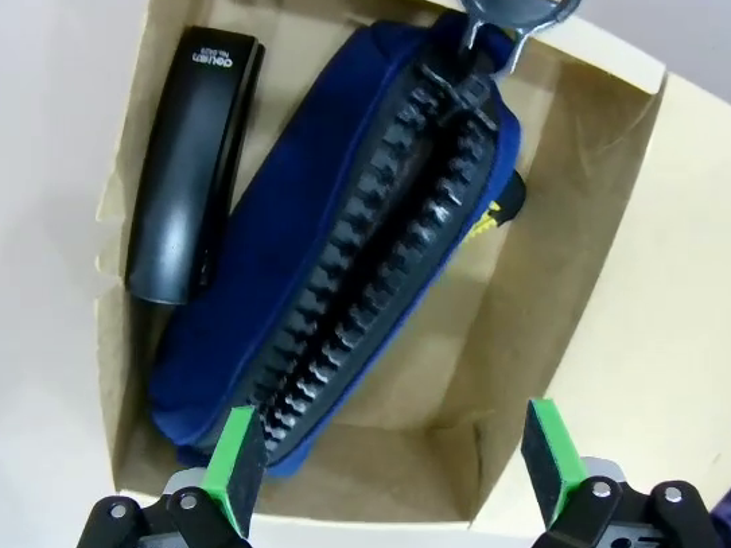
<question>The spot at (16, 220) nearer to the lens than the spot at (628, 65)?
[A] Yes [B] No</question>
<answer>B</answer>
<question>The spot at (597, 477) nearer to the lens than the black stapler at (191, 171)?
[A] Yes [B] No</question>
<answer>A</answer>
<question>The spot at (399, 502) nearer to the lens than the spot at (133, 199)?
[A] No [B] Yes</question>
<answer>A</answer>
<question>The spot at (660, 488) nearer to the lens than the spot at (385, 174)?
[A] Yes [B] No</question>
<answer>A</answer>
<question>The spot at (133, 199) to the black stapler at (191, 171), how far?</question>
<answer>25 mm.</answer>
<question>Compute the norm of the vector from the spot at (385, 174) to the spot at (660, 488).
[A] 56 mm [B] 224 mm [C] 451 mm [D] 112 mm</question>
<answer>D</answer>
